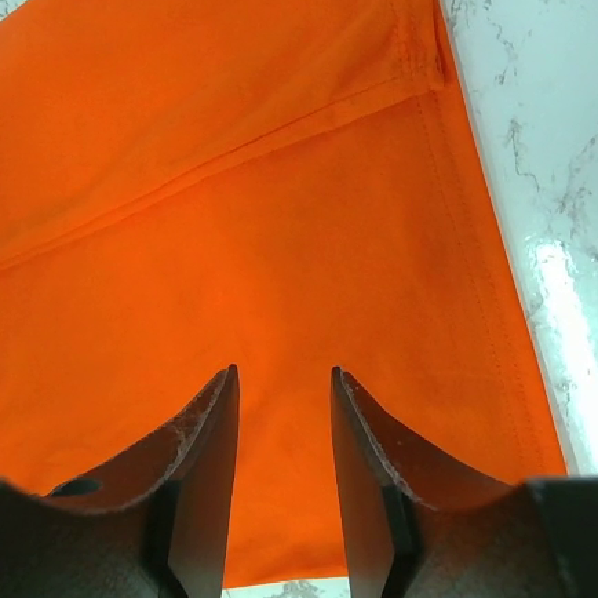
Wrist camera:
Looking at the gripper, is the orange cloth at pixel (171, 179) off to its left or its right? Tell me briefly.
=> My answer: left.
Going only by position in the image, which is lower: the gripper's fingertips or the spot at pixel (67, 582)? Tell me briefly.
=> In the image, the spot at pixel (67, 582) appears lower than the gripper's fingertips.
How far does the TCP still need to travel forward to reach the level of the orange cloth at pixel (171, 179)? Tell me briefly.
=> Looks like 13.5 centimeters.
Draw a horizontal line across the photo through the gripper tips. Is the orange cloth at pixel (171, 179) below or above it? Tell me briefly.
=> The orange cloth at pixel (171, 179) appears above the gripper tips in the photo.
